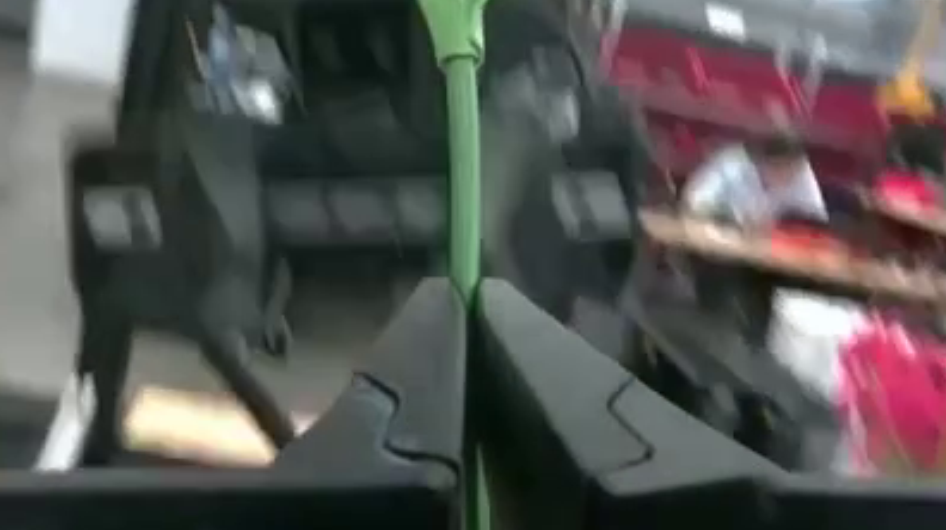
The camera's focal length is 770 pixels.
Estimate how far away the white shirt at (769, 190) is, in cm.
320.9
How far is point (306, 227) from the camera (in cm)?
24.0
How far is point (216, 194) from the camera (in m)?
0.22
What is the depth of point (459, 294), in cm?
9.9
